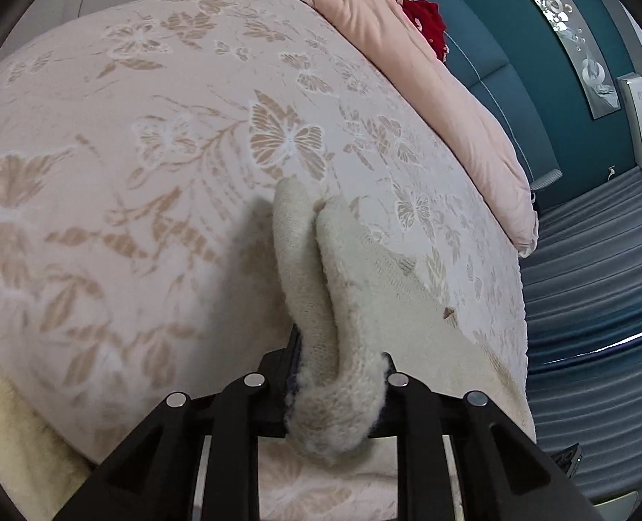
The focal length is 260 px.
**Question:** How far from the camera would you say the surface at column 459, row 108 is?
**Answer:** approximately 0.753 meters

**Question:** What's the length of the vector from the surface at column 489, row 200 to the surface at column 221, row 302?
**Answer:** approximately 1.270 meters

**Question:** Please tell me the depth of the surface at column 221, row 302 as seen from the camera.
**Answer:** approximately 0.186 meters

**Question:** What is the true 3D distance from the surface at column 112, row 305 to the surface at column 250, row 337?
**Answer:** approximately 0.108 meters

